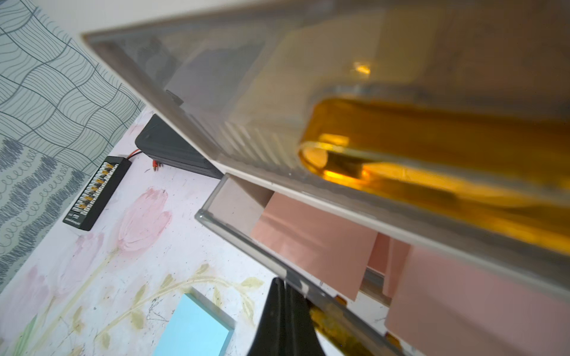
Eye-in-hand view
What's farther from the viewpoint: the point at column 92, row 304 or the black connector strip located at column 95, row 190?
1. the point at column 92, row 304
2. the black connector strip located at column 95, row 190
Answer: 2
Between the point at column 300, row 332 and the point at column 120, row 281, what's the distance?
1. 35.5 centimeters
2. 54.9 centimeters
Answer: 1
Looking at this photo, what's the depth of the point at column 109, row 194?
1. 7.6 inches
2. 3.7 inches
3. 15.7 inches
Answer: 3
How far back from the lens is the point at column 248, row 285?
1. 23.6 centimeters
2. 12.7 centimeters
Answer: 1
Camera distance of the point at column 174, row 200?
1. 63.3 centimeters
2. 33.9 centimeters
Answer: 2
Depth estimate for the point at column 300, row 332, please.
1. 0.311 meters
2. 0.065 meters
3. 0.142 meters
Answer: 2
